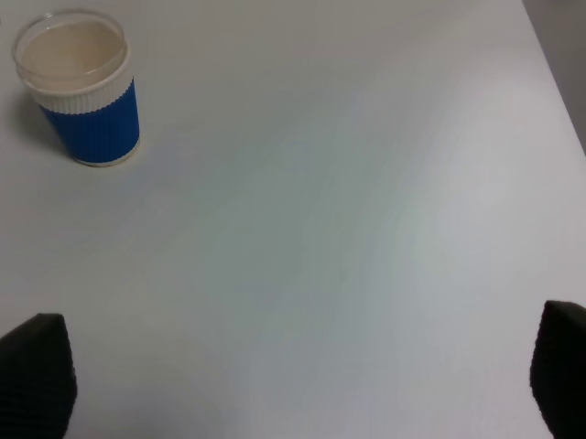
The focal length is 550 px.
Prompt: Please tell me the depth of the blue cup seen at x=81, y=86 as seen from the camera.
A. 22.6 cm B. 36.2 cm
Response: B

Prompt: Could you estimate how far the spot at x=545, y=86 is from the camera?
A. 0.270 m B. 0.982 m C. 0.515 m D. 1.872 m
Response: C

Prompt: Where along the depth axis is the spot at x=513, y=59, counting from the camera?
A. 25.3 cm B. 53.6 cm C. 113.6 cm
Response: B

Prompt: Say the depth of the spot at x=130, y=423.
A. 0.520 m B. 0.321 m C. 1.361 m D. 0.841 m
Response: B

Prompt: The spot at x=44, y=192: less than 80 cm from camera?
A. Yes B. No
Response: A

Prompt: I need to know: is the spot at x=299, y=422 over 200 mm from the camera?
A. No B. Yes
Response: B

